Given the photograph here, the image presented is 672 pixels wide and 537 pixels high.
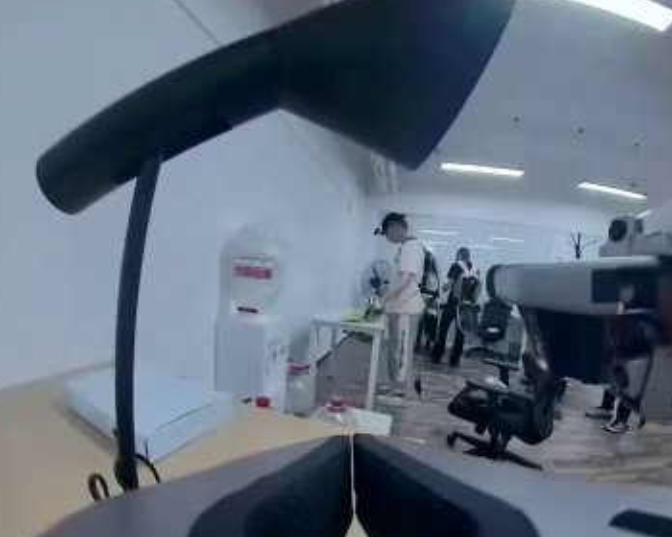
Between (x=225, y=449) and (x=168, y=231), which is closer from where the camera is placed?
(x=225, y=449)

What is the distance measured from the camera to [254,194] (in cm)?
168.7

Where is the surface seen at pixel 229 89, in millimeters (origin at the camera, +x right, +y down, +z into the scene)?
(-56, -95, 136)

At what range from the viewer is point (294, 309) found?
245.0cm

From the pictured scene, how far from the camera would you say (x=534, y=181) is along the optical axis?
158.99 inches

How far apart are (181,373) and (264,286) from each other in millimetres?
573

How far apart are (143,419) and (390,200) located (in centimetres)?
462.5

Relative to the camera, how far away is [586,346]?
0.15 m

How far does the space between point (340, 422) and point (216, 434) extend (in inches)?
31.16

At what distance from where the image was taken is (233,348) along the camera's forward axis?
1.39 meters

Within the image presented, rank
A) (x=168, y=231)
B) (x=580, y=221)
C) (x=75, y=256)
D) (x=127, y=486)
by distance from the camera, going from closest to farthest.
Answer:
(x=127, y=486) < (x=75, y=256) < (x=168, y=231) < (x=580, y=221)

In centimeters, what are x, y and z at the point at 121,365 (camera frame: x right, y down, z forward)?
(-13.2, 5.8, 15.0)

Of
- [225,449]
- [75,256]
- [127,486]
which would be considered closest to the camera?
[127,486]

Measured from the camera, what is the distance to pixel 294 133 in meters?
2.12

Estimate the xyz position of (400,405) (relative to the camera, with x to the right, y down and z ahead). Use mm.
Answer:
(572, 1226, 2378)

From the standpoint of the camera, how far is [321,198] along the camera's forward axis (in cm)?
287.8

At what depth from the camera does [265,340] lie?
4.471 ft

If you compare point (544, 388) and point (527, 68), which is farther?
point (527, 68)

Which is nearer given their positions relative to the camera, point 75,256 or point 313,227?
point 75,256

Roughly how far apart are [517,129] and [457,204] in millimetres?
1509

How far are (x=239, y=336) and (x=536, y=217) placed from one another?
15.409 feet

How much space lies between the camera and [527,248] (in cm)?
407.7

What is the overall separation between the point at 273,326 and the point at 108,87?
3.965 feet
